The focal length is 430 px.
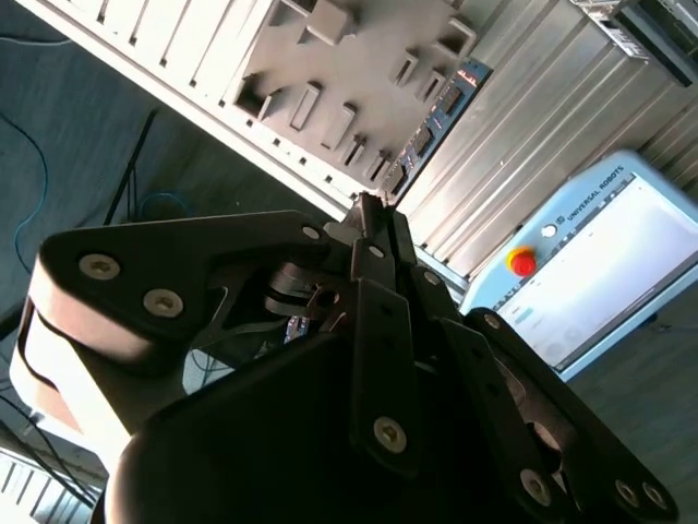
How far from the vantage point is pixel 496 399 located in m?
0.087

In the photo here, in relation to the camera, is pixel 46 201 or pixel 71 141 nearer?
pixel 71 141

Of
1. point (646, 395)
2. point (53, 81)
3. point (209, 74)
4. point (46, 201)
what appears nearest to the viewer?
point (209, 74)

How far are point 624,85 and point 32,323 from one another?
57.4cm

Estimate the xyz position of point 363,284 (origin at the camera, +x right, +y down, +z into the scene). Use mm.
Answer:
(4, 6, 104)

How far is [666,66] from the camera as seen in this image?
346mm

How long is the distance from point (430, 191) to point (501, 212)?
0.097 metres

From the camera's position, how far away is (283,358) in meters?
0.081

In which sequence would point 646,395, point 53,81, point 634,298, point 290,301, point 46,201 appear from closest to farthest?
point 290,301
point 634,298
point 53,81
point 46,201
point 646,395

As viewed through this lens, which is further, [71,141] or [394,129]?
[71,141]

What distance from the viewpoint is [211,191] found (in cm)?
145.7

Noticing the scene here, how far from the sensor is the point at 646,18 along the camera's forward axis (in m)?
0.322

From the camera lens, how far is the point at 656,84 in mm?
469

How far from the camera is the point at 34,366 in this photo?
3.42 inches

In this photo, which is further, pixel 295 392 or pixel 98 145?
pixel 98 145

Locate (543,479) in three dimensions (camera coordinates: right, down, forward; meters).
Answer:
(0.033, 0.038, 0.073)

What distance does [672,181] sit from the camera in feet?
1.617

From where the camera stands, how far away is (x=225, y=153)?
4.542 ft

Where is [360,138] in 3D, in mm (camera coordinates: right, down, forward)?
(16, -146, 522)

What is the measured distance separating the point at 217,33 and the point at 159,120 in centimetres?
99.3

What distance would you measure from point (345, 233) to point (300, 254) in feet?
0.095

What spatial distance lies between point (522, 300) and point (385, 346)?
1.780 feet

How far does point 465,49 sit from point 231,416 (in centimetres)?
46.0
